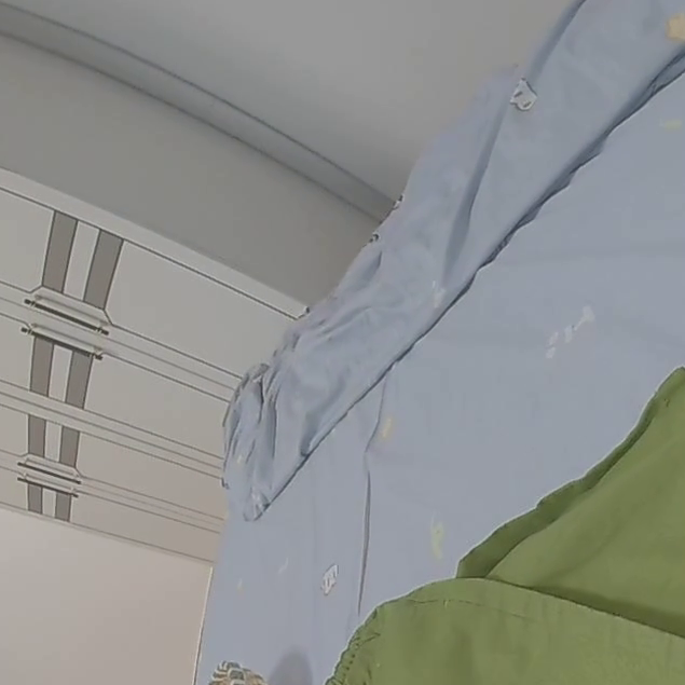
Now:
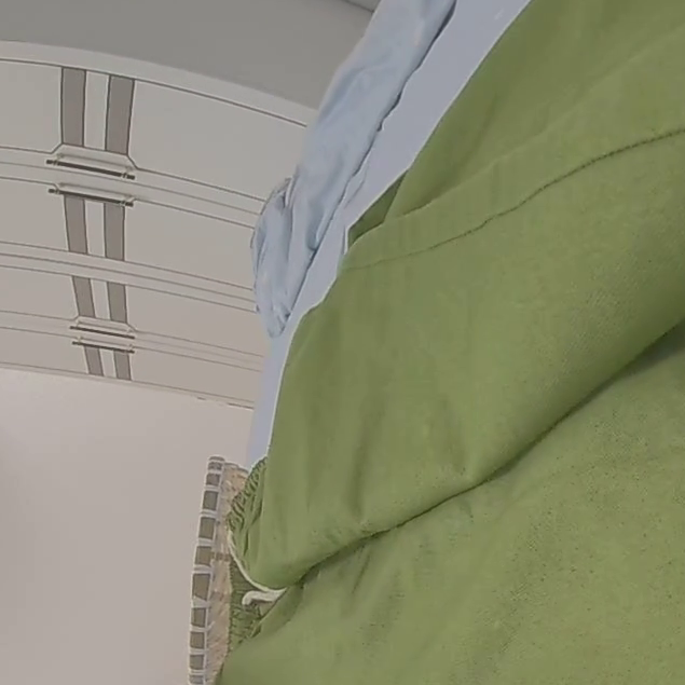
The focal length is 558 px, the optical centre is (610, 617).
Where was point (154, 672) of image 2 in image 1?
out of view
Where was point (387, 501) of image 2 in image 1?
out of view
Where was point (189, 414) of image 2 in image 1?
[122, 563]
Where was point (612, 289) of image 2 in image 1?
out of view
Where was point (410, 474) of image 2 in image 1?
out of view
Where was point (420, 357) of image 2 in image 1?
out of view
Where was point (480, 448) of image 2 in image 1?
out of view
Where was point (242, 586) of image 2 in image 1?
out of view
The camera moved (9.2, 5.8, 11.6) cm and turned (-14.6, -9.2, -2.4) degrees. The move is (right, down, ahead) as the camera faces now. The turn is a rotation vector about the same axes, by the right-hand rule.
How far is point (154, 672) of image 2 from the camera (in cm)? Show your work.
Same point in image 1: out of view, so can't triangulate
Depth: about 265.6 cm
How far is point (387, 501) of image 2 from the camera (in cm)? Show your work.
Same point in image 1: out of view, so can't triangulate
Depth: about 19.3 cm
